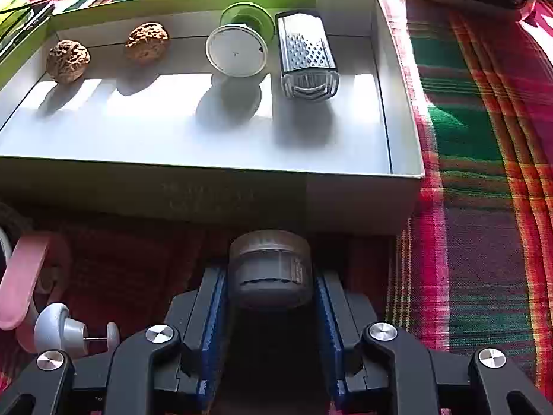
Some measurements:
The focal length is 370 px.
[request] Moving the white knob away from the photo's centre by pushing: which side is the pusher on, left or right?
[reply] right
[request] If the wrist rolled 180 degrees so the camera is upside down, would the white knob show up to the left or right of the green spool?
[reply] right
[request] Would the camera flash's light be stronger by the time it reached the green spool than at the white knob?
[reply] no
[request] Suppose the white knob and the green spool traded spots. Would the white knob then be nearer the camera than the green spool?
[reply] no
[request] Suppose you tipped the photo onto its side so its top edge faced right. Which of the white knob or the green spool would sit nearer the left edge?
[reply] the white knob
